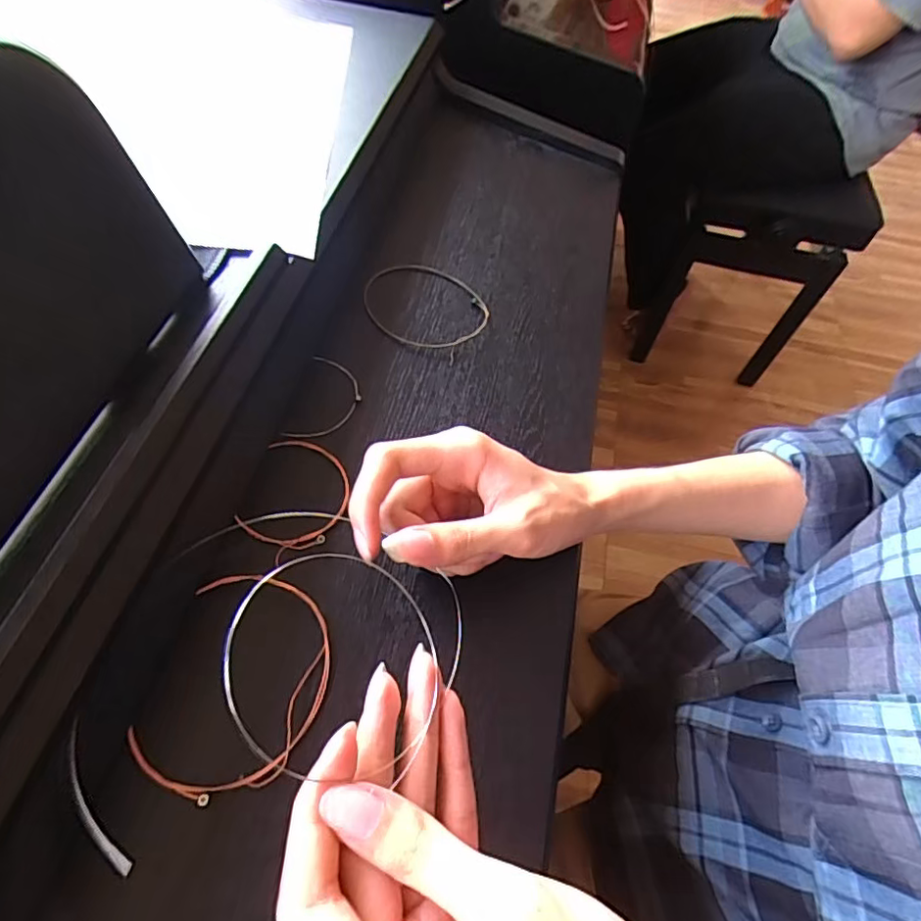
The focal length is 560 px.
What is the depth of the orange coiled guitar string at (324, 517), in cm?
31.3
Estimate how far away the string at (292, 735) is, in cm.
25.9
